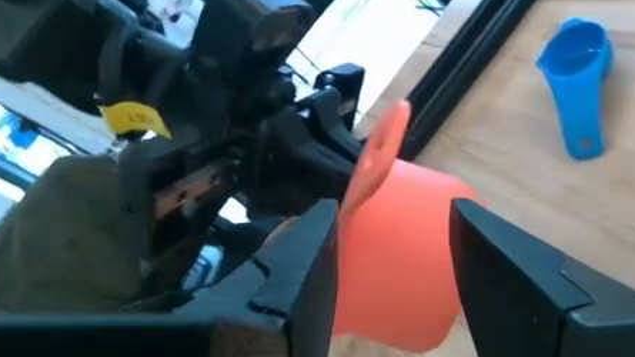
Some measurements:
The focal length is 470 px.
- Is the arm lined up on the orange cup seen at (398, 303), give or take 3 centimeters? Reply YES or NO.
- NO
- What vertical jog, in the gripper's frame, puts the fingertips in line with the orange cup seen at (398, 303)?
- 5.8 centimeters down
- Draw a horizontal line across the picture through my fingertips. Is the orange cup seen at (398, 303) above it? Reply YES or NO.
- NO
